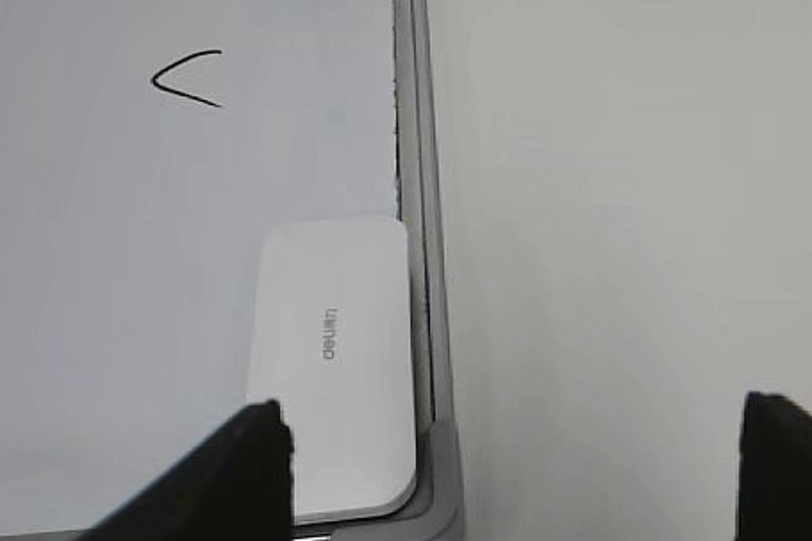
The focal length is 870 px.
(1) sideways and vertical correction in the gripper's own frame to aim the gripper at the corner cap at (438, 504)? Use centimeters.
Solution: Left: 2.5 cm and down: 13.2 cm
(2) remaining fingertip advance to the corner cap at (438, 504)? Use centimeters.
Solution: 15.3 cm
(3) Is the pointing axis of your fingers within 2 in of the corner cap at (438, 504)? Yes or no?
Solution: No
